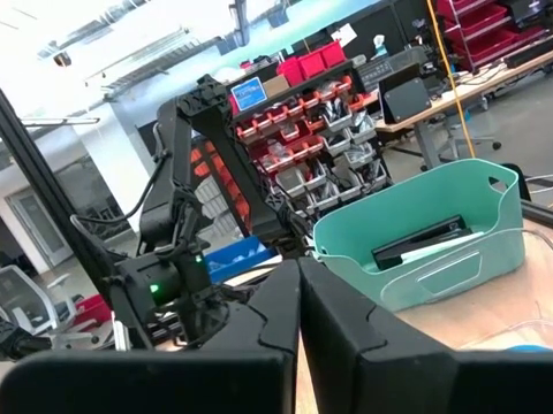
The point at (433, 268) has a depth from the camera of 48.8cm.
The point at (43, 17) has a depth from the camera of 349.3cm.
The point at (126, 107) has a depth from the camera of 472.7cm.
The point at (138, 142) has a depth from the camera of 478.5cm.
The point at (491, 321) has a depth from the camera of 44.1cm.
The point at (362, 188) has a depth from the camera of 240.3cm.
